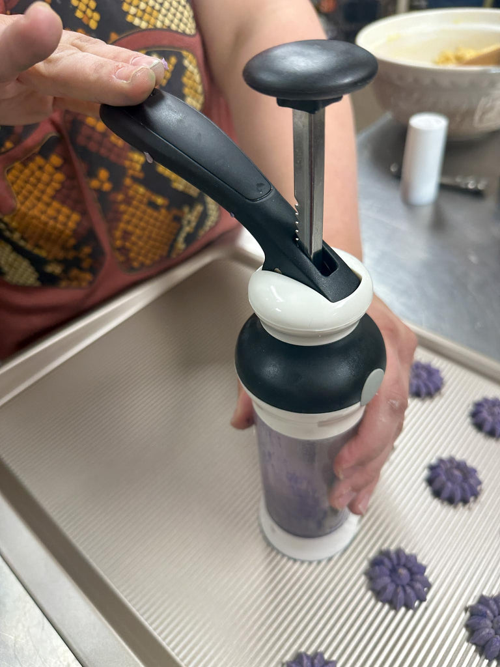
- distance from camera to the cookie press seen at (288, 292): 33.0 cm
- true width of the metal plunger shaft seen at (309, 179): 1.2 cm
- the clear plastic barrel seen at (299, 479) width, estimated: 6.1 cm
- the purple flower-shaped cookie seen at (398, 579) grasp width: 3.7 cm
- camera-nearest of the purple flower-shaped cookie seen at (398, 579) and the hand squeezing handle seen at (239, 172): the hand squeezing handle
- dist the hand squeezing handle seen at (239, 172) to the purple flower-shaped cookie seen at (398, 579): 24.2 cm
